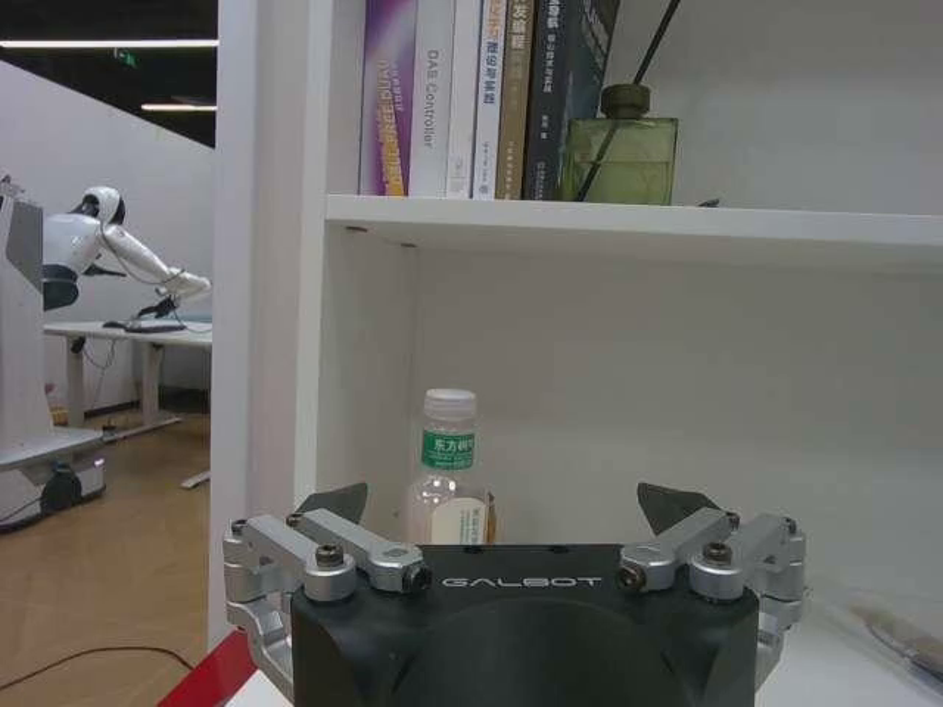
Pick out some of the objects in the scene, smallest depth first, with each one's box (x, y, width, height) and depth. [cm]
brown book: [495, 0, 40, 199], 43.0 cm
clear plastic bottle: [407, 389, 84, 156], 43.2 cm
white book: [473, 0, 34, 200], 44.3 cm
dark blue book: [523, 0, 96, 200], 44.6 cm
white book: [446, 0, 36, 199], 44.7 cm
white book: [408, 0, 47, 197], 45.2 cm
purple book: [360, 0, 57, 196], 45.5 cm
green glass diffuser bottle: [560, 84, 118, 121], 48.3 cm
white desk: [44, 321, 168, 167], 359.8 cm

